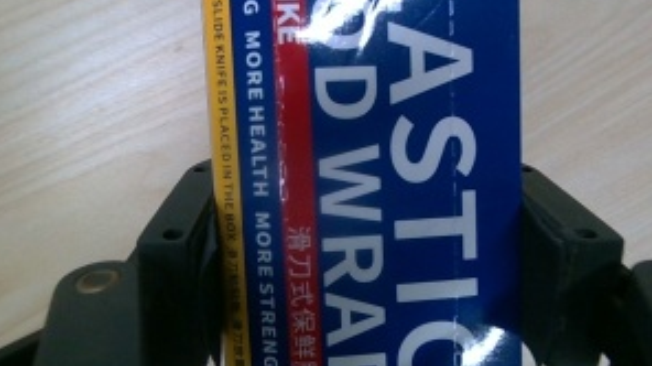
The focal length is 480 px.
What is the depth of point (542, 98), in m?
0.187
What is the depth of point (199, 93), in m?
0.170
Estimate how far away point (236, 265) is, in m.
0.081
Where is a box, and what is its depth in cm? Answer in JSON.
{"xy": [362, 34], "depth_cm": 7.8}
